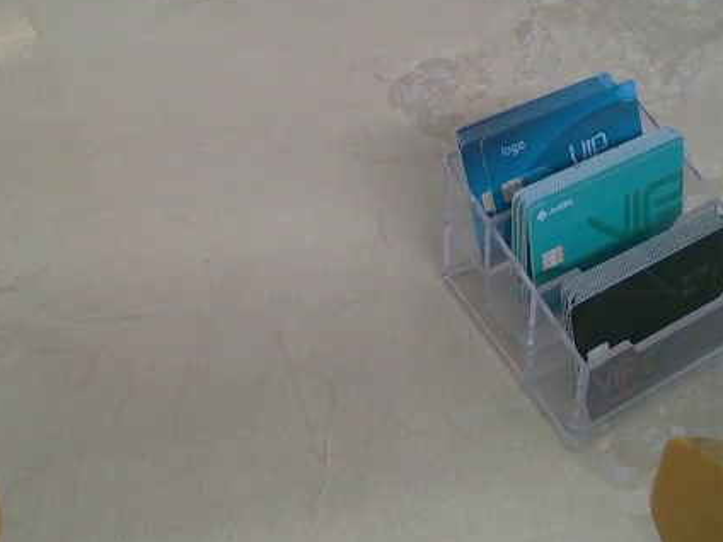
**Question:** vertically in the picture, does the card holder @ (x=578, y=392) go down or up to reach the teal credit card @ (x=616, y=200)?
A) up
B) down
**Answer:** A) up

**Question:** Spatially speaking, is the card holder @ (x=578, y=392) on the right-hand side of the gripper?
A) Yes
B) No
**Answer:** A) Yes

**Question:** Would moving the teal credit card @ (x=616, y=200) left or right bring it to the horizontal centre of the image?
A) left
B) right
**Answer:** A) left

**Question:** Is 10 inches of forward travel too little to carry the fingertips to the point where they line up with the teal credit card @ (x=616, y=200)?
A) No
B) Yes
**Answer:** A) No

